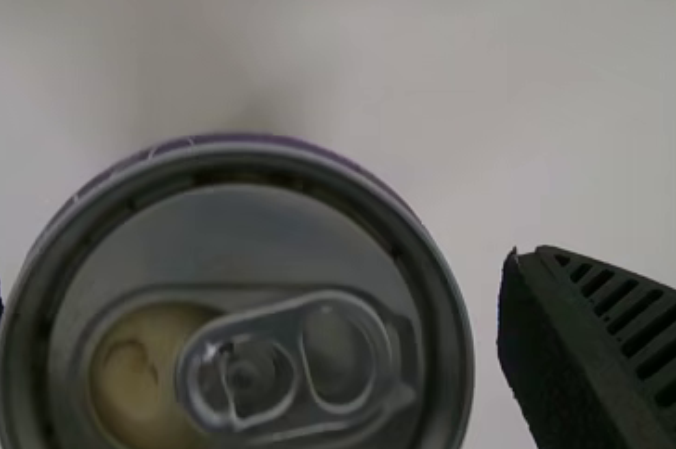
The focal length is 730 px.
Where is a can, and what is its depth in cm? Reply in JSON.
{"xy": [234, 353], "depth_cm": 8.4}
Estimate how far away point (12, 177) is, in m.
0.224
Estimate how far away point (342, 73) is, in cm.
23.3
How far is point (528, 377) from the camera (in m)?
0.104
